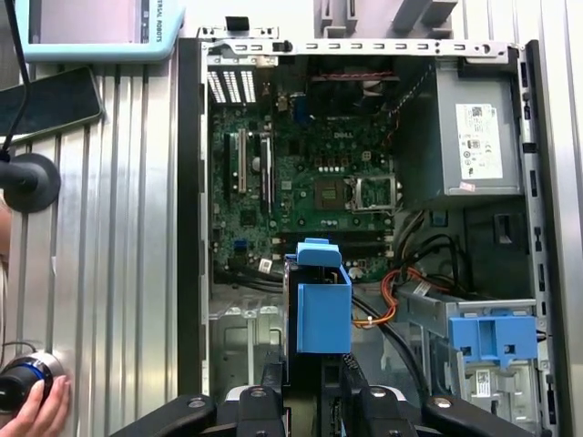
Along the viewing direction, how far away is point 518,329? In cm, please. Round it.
33 cm
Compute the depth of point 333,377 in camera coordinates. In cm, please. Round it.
14 cm
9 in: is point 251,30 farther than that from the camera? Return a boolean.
true
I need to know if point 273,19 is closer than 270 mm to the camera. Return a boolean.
false
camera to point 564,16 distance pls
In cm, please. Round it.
55 cm
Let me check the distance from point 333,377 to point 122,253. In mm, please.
430 mm
